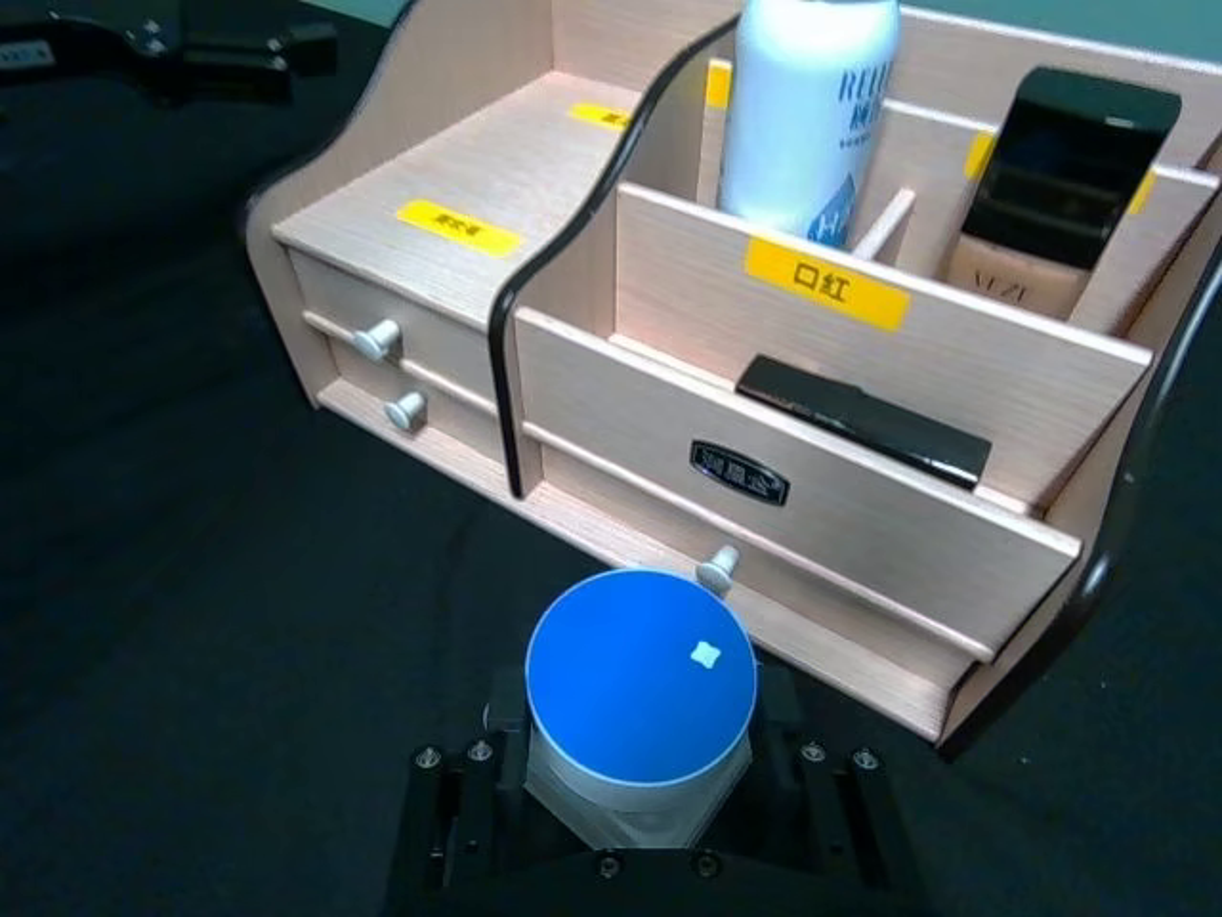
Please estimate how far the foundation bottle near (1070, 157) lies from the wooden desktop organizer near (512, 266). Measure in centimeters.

16.2

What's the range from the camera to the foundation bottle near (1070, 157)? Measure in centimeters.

19.2

